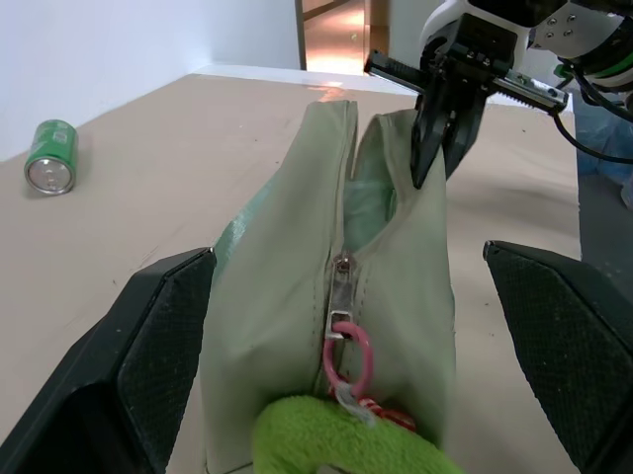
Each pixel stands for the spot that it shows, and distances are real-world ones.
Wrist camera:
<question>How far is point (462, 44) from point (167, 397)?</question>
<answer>~0.234 m</answer>
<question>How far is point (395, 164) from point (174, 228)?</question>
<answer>~0.284 m</answer>
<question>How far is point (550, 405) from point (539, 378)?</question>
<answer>~0.006 m</answer>
